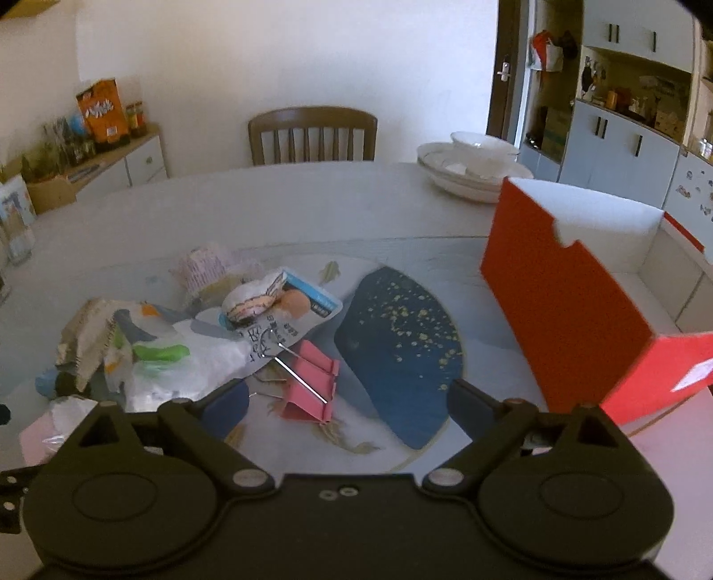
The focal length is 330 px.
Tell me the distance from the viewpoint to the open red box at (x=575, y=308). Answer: Approximately 18.5 cm.
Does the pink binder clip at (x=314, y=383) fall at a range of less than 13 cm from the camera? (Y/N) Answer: N.
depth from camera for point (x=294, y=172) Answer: Approximately 55.3 cm.
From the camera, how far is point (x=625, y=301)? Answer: Approximately 13.7 cm.
